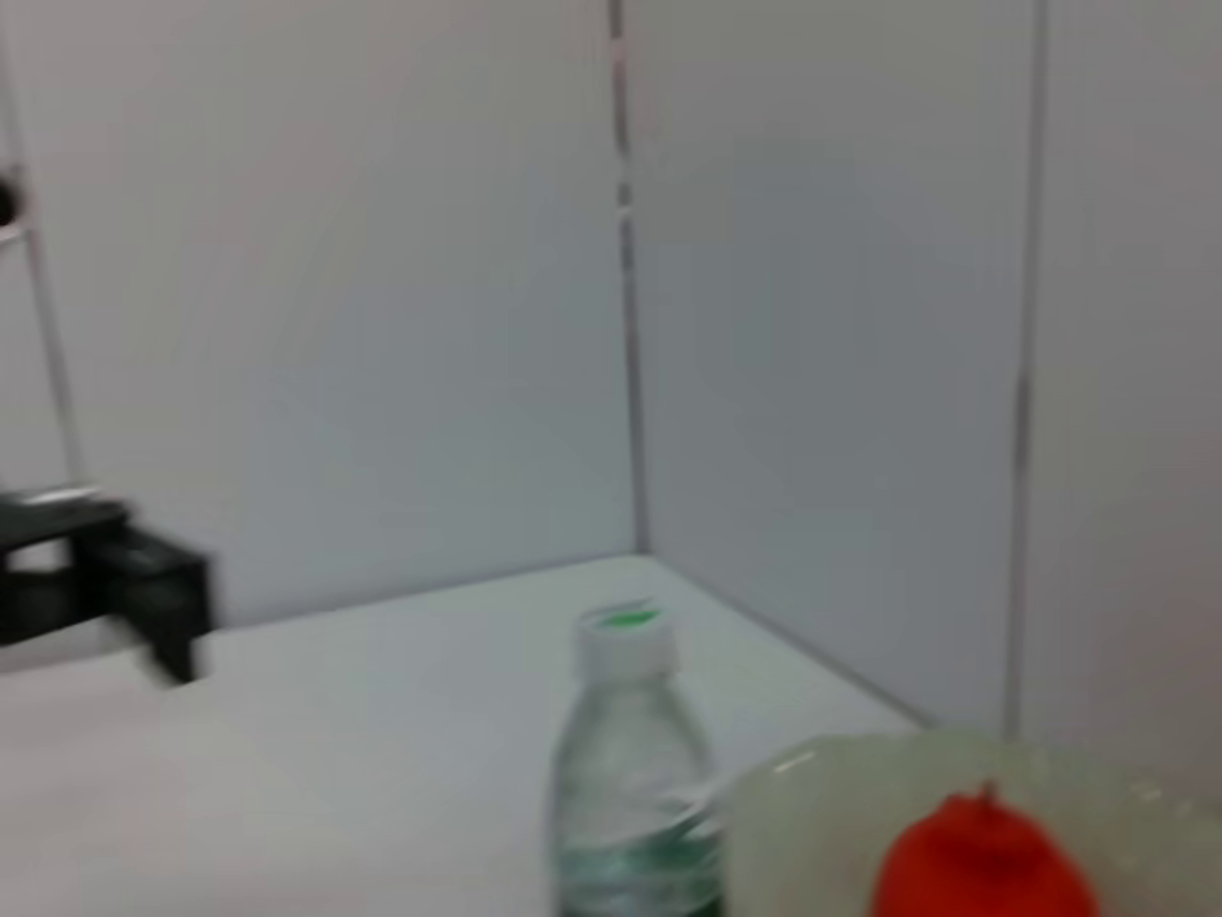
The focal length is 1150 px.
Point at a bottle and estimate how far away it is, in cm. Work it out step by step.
Location: (634, 797)
Opposite edges: (555, 763), (710, 758)
Apparent size = √((710 - 555)² + (763 - 758)²) = 155 px
Real size ≈ 5.1 cm
Distance = focal length · real size / apparent size = 1150 · 5.1 / 155 = 37.8 cm
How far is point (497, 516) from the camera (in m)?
0.901
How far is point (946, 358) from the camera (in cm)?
59.5
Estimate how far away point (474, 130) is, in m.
0.816
